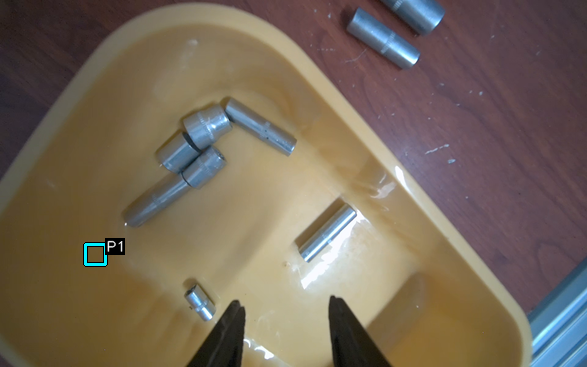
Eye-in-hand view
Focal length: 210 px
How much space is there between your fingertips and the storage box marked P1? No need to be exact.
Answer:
5 inches
